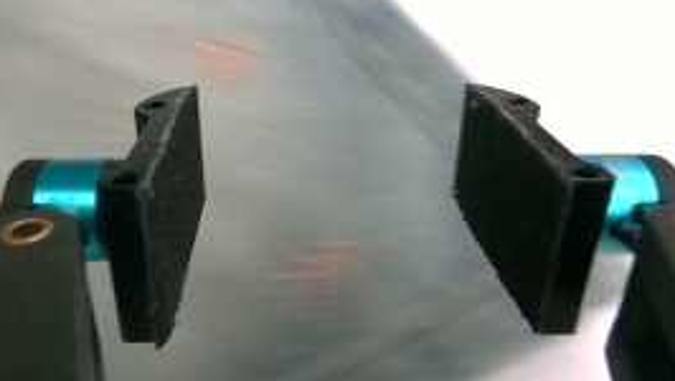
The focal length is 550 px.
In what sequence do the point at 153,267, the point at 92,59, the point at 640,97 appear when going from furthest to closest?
the point at 640,97 > the point at 92,59 > the point at 153,267

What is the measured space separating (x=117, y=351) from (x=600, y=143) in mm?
157

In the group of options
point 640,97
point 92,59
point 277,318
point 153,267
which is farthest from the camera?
point 640,97

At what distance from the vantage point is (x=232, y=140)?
16.2 cm

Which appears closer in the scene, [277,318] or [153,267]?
[153,267]

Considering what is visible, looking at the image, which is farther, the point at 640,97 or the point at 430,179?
the point at 640,97

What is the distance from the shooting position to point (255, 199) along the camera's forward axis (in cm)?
15.5

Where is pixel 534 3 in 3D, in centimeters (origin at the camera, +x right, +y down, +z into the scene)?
(7.3, -7.0, 21.0)

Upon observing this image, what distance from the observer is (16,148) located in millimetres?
149

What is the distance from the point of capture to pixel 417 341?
144 millimetres

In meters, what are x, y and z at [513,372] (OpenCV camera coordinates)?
(0.044, 0.045, 0.145)

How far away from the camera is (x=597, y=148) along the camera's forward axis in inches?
7.21

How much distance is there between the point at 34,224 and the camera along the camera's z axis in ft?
0.231

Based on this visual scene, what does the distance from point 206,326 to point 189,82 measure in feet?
0.250

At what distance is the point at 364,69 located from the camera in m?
0.183

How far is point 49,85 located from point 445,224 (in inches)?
4.94

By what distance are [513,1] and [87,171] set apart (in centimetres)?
17.9

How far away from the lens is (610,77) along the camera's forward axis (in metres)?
0.199

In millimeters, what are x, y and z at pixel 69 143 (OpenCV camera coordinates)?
(-77, -13, 152)

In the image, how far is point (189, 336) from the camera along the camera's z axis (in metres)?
0.135

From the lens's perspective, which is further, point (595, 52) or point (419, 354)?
point (595, 52)

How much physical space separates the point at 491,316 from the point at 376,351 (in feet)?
0.107

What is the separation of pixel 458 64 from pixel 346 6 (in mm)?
44
